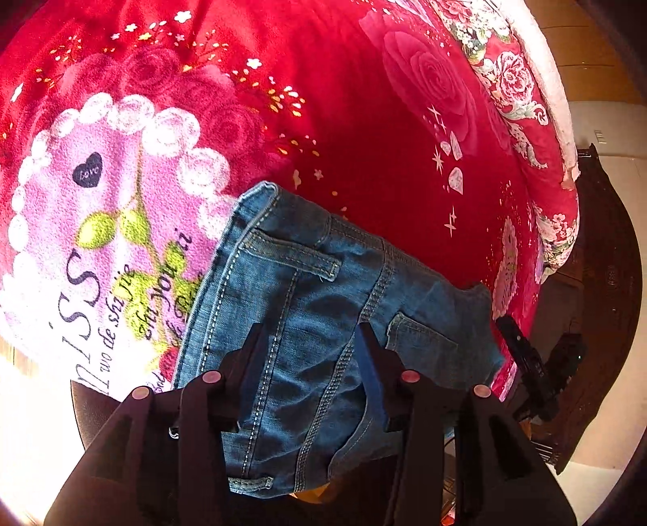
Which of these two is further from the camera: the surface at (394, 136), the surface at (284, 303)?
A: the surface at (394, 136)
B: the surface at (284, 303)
A
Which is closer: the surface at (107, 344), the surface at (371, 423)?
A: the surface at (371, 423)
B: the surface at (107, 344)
B
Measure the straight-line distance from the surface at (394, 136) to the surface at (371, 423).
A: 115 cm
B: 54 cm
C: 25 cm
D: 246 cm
C
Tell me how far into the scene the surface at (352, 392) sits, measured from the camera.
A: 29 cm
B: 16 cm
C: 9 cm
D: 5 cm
B
